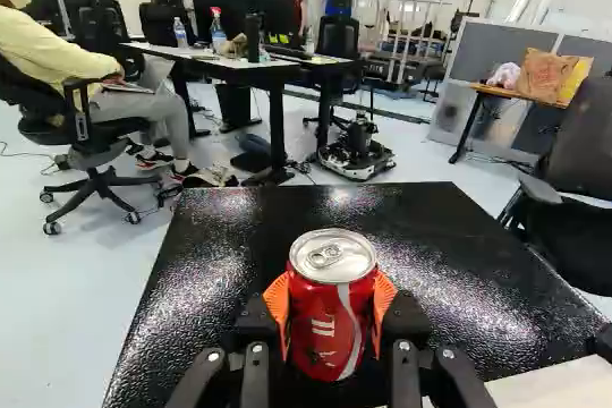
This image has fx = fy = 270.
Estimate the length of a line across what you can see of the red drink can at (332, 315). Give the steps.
Real size ≈ 11.0 cm
Edge pixels: (332, 229), (332, 380)
Size in the image = 380 − 229 = 151 px
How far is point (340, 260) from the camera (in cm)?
17.6
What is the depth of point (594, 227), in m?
1.124
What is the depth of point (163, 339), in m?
0.219
